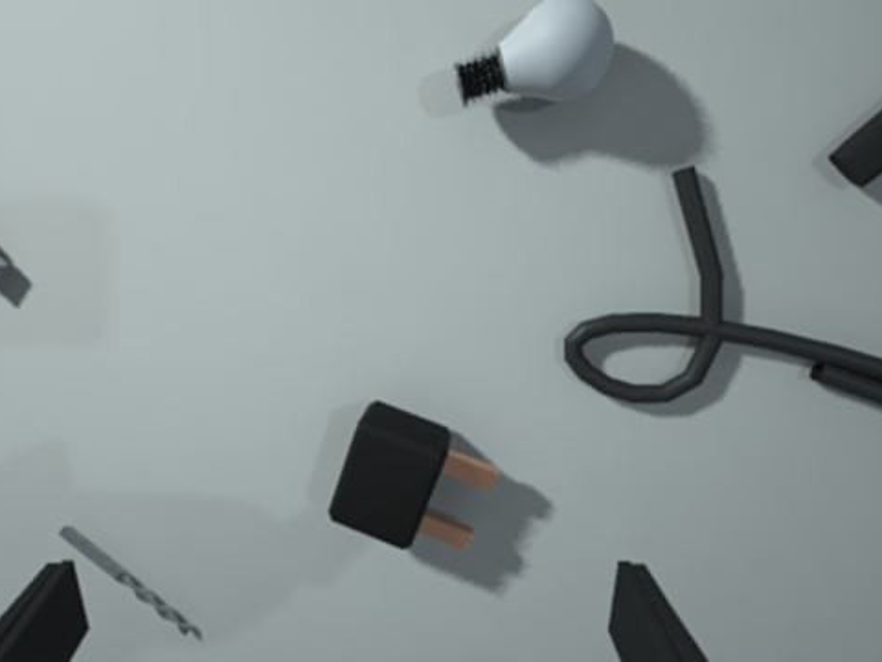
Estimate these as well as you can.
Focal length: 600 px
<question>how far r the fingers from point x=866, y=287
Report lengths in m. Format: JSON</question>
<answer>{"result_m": 0.153}</answer>
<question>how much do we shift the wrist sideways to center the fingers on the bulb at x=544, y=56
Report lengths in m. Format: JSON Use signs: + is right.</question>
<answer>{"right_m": 0.043}</answer>
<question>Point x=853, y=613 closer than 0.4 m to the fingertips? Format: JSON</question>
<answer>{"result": true}</answer>
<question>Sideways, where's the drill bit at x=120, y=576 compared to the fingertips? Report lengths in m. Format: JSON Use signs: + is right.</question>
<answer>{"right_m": -0.094}</answer>
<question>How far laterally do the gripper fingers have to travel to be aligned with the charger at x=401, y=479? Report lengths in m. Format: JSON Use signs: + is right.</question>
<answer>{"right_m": 0.011}</answer>
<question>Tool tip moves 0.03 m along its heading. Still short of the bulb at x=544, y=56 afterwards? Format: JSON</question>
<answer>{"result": true}</answer>
